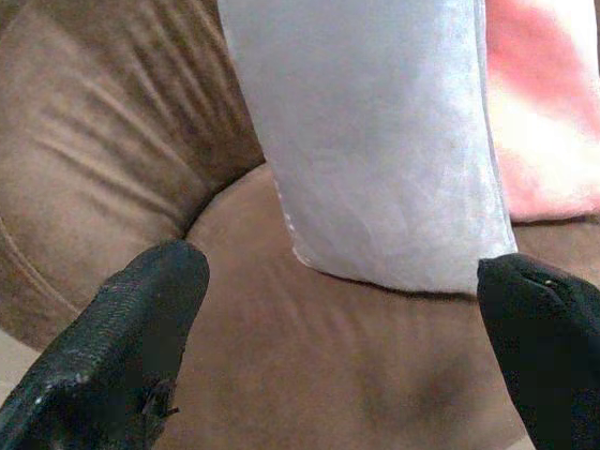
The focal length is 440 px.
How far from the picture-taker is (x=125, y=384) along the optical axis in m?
0.07

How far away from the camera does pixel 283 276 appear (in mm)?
578

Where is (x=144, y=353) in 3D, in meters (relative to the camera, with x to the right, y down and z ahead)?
(-0.025, 0.020, 0.069)

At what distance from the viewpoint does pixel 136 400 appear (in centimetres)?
6.8

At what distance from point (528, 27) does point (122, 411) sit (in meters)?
0.51

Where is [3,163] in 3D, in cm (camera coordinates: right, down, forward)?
(-31.8, -6.6, 46.9)

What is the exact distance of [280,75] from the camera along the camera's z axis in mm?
387

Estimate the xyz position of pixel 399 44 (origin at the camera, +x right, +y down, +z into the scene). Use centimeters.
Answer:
(7.4, -13.5, 33.0)

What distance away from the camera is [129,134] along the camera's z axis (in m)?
0.59

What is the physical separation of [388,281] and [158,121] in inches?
15.22

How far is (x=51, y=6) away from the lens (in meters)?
0.55

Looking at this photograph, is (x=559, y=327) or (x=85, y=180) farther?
(x=85, y=180)

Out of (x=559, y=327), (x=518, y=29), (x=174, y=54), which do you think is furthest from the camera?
(x=174, y=54)

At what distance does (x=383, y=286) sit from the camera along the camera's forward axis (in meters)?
0.53

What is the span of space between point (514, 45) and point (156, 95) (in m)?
0.45

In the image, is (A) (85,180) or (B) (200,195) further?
(B) (200,195)

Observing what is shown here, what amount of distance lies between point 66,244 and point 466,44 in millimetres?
442

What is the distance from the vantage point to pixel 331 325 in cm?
51.8

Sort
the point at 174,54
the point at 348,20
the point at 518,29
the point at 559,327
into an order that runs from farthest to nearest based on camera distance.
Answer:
the point at 174,54 > the point at 518,29 > the point at 348,20 > the point at 559,327

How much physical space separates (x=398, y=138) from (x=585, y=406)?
0.32m

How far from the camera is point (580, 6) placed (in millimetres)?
445

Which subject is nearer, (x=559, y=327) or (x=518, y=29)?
(x=559, y=327)

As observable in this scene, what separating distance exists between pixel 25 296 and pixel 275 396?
291 millimetres
